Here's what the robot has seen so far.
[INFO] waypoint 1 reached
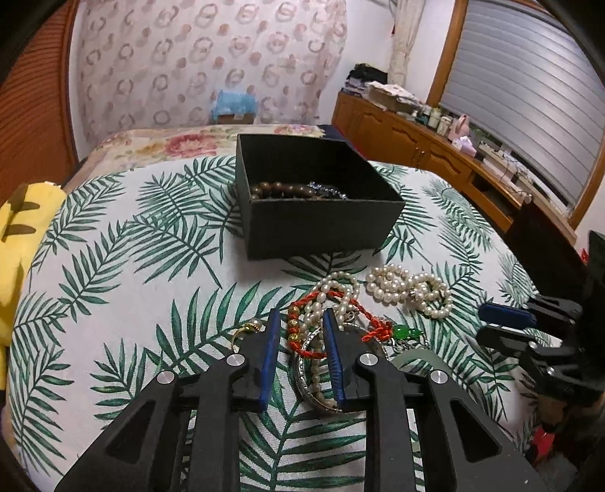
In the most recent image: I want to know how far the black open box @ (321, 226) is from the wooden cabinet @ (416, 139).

~155.3 centimeters

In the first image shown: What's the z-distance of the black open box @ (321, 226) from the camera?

The camera is 17.0 centimeters from the black open box @ (321, 226).

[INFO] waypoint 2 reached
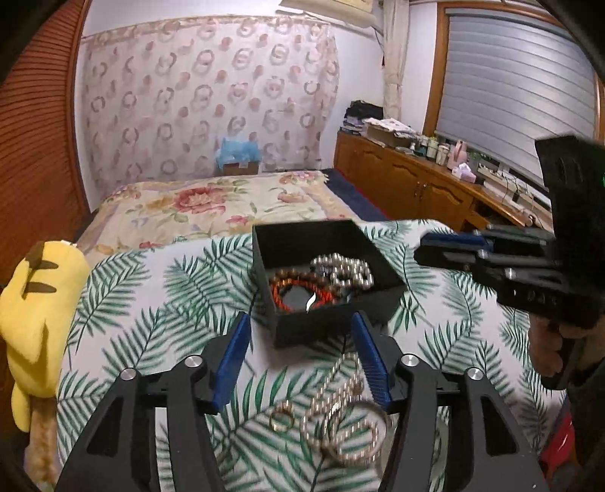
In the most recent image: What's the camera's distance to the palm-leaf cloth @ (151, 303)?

Its depth is about 22.0 centimeters.

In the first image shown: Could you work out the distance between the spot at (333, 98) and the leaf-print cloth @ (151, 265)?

~237.9 centimeters

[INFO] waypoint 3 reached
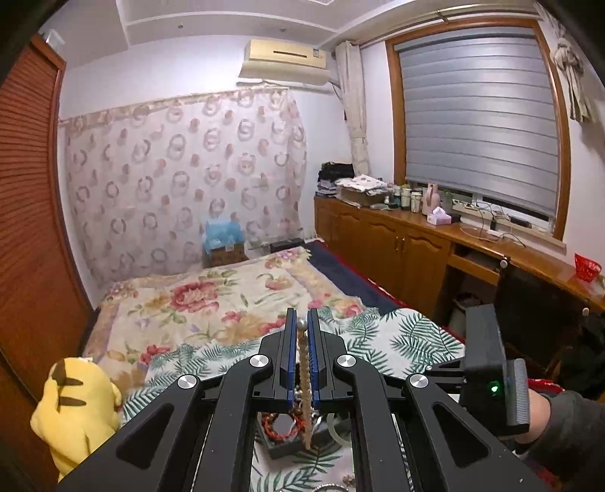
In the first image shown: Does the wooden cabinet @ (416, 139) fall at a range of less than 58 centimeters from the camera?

No

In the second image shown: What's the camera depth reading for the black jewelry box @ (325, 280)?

Its depth is about 24.7 centimeters.

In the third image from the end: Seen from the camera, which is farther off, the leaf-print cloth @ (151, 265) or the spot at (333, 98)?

The spot at (333, 98) is deeper.

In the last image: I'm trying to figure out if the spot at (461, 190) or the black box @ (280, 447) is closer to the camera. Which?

The black box @ (280, 447), it seems.

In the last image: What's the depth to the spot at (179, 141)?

About 160.1 centimeters from the camera.

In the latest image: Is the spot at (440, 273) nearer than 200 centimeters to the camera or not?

Yes

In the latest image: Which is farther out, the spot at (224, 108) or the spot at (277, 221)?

The spot at (277, 221) is further away.

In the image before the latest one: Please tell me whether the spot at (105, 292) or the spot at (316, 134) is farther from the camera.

Probably the spot at (316, 134).

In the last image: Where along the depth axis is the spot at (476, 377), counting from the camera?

About 10.4 centimeters.

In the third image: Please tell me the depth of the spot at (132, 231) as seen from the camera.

Maybe 162.8 centimeters.

